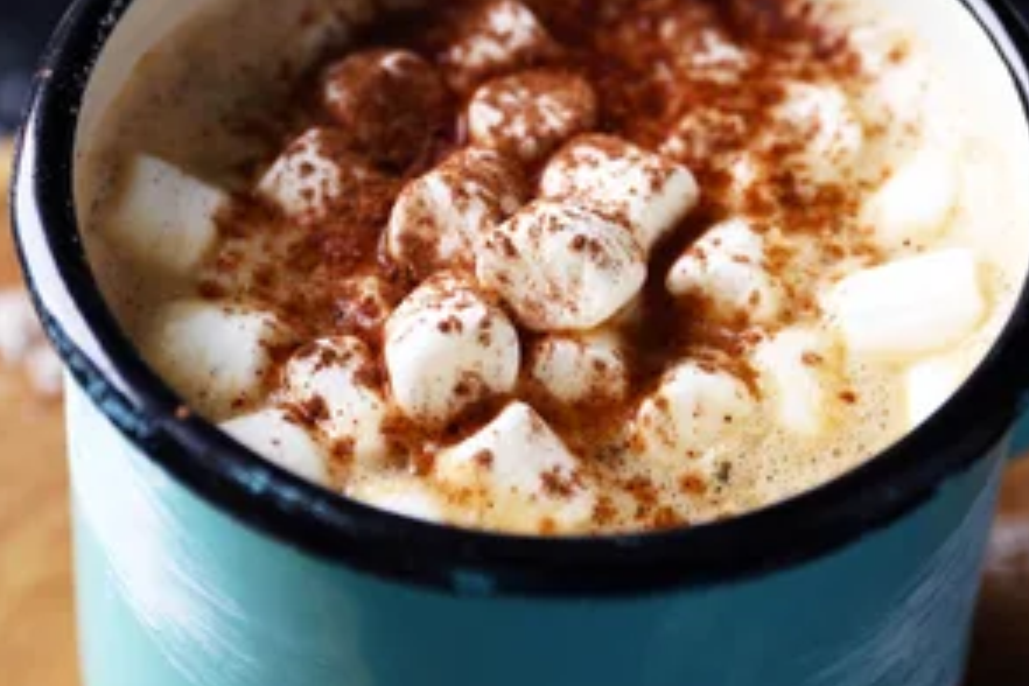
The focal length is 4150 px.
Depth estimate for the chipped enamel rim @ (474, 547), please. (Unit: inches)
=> That's 11.6 in.
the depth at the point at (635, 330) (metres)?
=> Maybe 0.329 m.
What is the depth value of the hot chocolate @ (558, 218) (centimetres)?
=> Looks like 32.5 cm.
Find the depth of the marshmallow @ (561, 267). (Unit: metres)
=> I'd estimate 0.322 m.
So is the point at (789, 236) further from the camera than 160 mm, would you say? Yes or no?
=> Yes
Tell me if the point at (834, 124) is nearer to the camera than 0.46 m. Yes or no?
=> Yes
